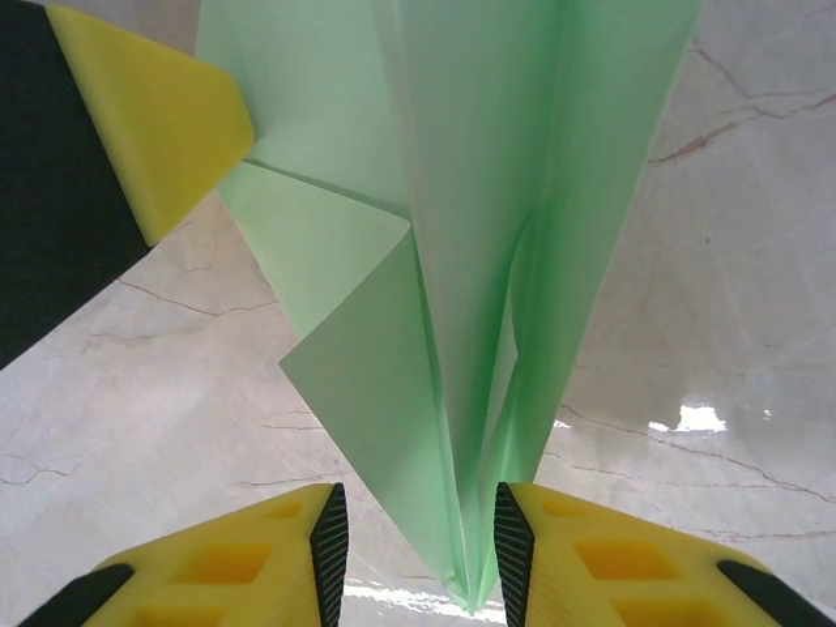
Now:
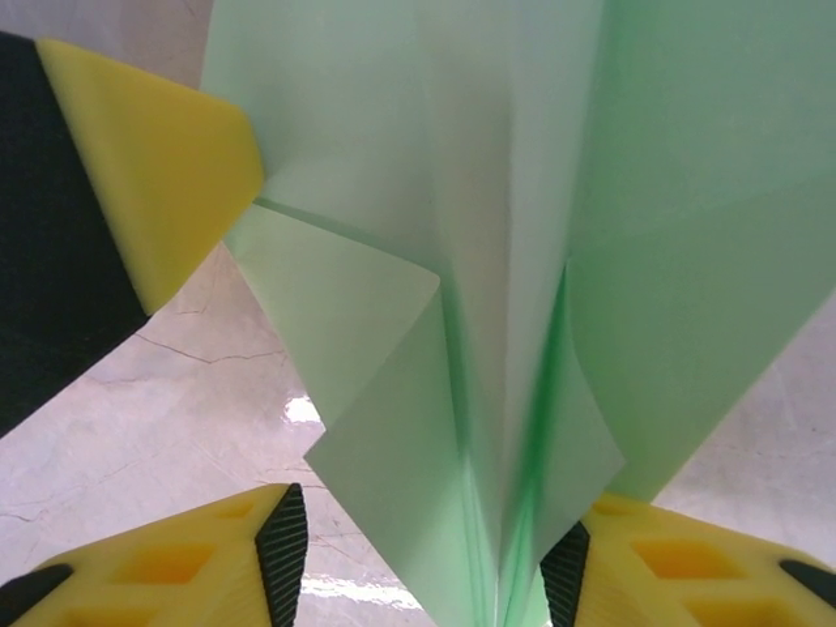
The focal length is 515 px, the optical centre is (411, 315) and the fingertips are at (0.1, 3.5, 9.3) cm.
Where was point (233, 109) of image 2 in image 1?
[222, 74]
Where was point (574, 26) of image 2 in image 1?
out of view
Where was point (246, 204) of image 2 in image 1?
[237, 158]
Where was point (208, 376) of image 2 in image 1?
[216, 329]
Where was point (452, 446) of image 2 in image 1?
[427, 388]
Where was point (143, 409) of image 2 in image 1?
[160, 363]
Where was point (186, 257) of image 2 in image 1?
[180, 197]
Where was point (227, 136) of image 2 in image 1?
[218, 97]
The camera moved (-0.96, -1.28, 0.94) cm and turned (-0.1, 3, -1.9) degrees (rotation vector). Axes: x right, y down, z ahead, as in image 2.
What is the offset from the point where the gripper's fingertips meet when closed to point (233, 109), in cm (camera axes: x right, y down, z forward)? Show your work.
Match in image 1: (222, 74)
Lens distortion: small
With the camera's turn undone = (222, 74) rotated by (0.1, -3, 1.9) degrees = (199, 61)
Parallax in y = 61 - 109 = -48 px
Pixels from centre = 61 - 315 = -254 px
Depth = (focal length * move down - pixels from centre * move ahead) / parallax = (515 * (-1.28) - (-254) * 0.94) / (-48) = (-659.2 - (-238.76)) / (-48) = -420.44 / (-48) = 8.8 cm
Right of the camera = (x - centre x) * depth / focal length = (233 - 411) * 8.8 / 515 = -3.0 cm
Down from the camera = (y - centre y) * depth / focal length = (109 - 315) * 8.8 / 515 = -3.5 cm
From the fingertips = (right, down, depth) - fingertips = (-3.0, -3.5, 8.8) - (0.1, 3.5, 9.3) = (-3.1, -7.0, -0.5) cm
Between the fingers? no
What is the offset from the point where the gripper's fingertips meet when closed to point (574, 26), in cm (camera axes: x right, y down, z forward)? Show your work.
Match in image 1: out of view, so can't triangulate
Estimated depth ≈ 7.9 cm
Right of the camera = (x - centre x) * depth / focal length = (574 - 411) * 7.9 / 515 = 2.5 cm
Down from the camera = (y - centre y) * depth / focal length = (26 - 315) * 7.9 / 515 = -4.4 cm
From the fingertips = (right, down, depth) - fingertips = (2.5, -4.4, 7.9) - (0.1, 3.5, 9.3) = (2.4, -7.9, -1.4) cm
Between the fingers? no
